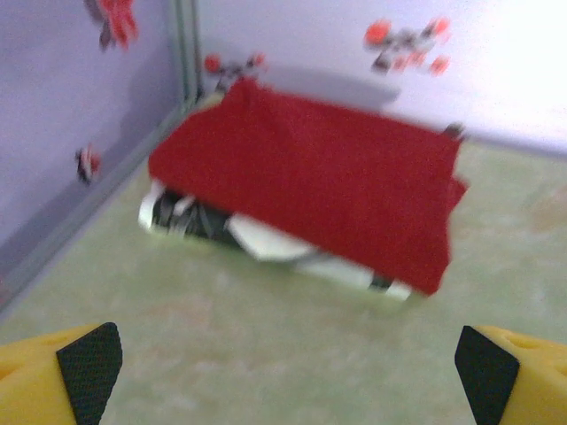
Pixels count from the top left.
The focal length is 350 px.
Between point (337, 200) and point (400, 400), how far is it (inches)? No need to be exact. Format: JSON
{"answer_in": 6}
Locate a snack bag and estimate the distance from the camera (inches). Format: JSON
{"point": null, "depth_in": null}
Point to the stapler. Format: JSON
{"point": null}
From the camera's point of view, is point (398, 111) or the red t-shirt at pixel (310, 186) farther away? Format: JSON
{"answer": "point (398, 111)"}
